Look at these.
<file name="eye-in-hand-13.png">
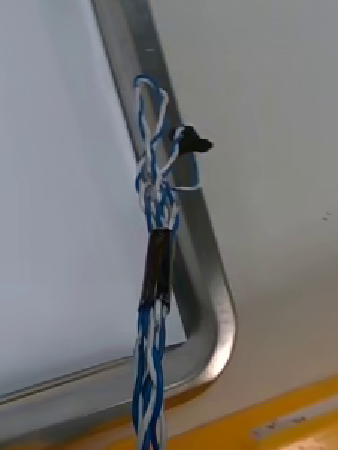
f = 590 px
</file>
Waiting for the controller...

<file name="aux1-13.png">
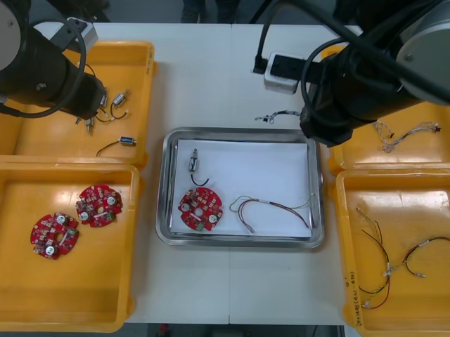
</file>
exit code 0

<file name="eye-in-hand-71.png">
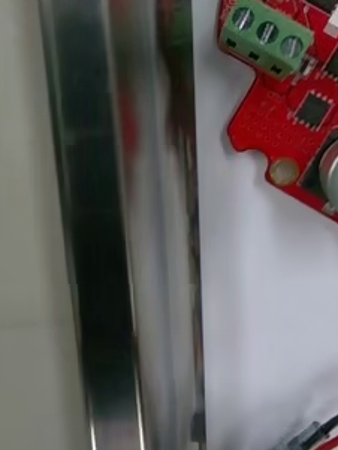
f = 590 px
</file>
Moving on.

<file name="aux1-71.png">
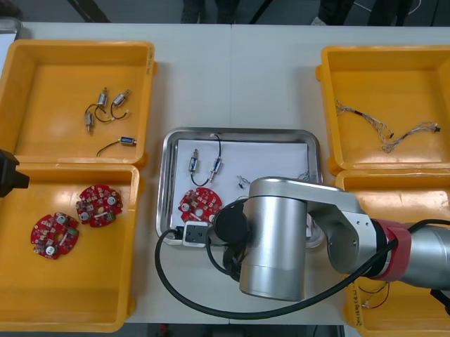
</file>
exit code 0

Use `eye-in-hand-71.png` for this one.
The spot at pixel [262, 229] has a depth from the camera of 5 inches.
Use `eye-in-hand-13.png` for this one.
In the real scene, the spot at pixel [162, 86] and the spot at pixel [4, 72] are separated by 3 inches, point to point.
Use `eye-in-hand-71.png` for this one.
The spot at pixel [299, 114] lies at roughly 5 inches from the camera.
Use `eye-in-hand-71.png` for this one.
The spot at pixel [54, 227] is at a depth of 5 inches.
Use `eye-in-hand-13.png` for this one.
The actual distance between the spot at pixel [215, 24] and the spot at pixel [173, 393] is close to 7 inches.
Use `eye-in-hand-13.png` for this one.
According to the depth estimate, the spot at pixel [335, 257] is 13 inches from the camera.
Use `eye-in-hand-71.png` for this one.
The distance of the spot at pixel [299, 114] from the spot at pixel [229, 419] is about 3 inches.
